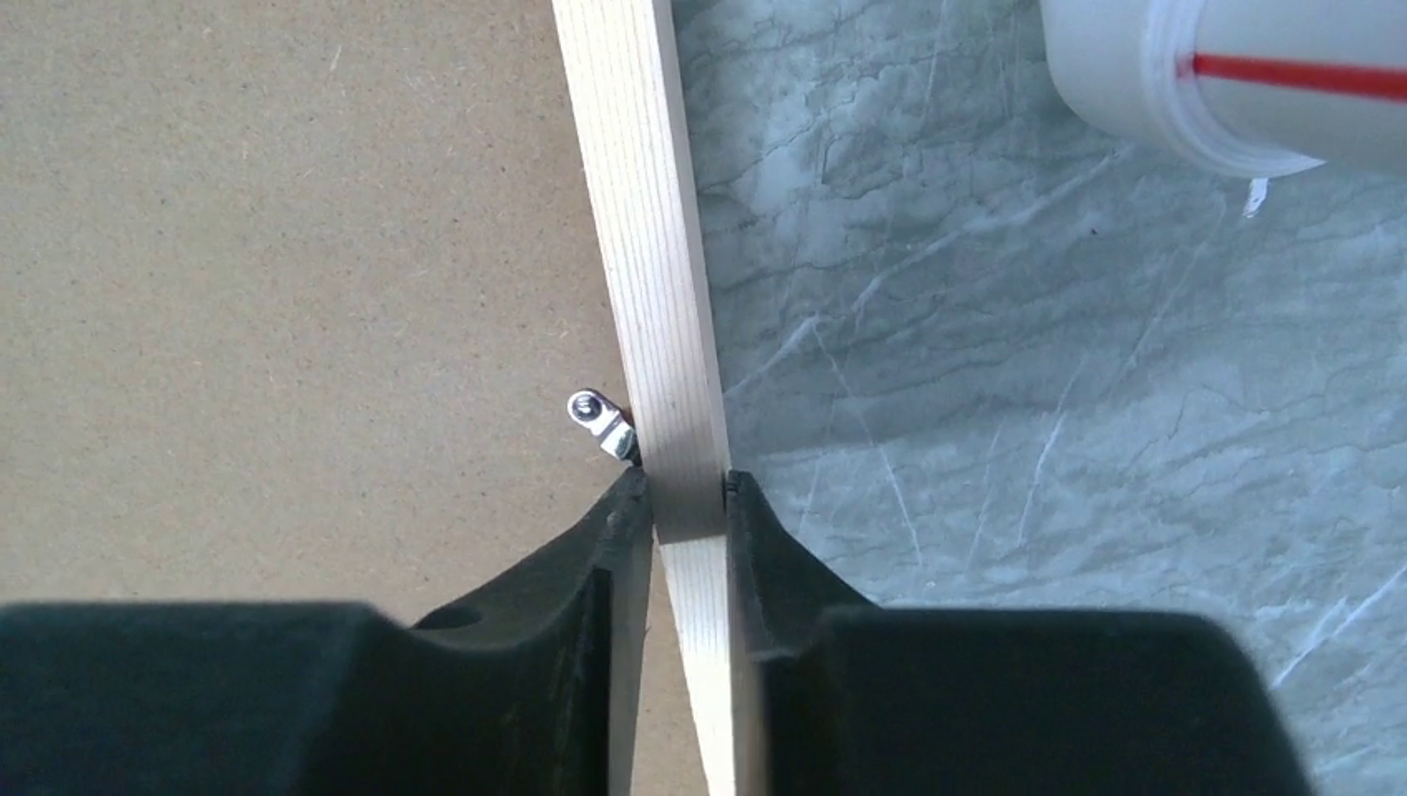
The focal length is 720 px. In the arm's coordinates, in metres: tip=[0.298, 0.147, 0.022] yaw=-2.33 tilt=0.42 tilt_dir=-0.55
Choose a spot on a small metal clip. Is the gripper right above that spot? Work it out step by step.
Small metal clip: at (598, 415)
Spot straight below the gripper: (697, 448)
Error right in the image: about -0.019 m
Error up in the image: about 0.012 m
Image right, in the arm's axes = (cos(yaw), sin(yaw)) = (cos(-2.33), sin(-2.33)) = (-0.688, -0.725)
Image up, in the arm's axes = (-sin(yaw), cos(yaw)) = (0.725, -0.688)
Move = error right * image right + error up * image up = -0.019 * (-0.688, -0.725) + 0.012 * (0.725, -0.688) = (0.022, 0.006) m
New position = tip + move = (0.298, 0.147) + (0.022, 0.006) = (0.320, 0.153) m
Length of the move = sqrt(0.022^2 + 0.006^2) = 0.023 m
Lined up (within 0.02 m)? 0.023 >= 0.02, so no
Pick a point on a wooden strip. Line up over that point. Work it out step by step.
Wooden strip: at (628, 50)
Spot straight below the gripper: (697, 448)
Error right in the image: about -0.008 m
Error up in the image: about 0.081 m
Image right, in the arm's axes = (cos(yaw), sin(yaw)) = (cos(-2.33), sin(-2.33)) = (-0.688, -0.725)
Image up, in the arm's axes = (-sin(yaw), cos(yaw)) = (0.725, -0.688)
Move = error right * image right + error up * image up = -0.008 * (-0.688, -0.725) + 0.081 * (0.725, -0.688) = (0.064, -0.050) m
New position = tip + move = (0.298, 0.147) + (0.064, -0.050) = (0.362, 0.097) m
Length of the move = sqrt(0.064^2 + (-0.050)^2) = 0.081 m
Already lined up (within 0.02 m)? 0.081 >= 0.02, so no
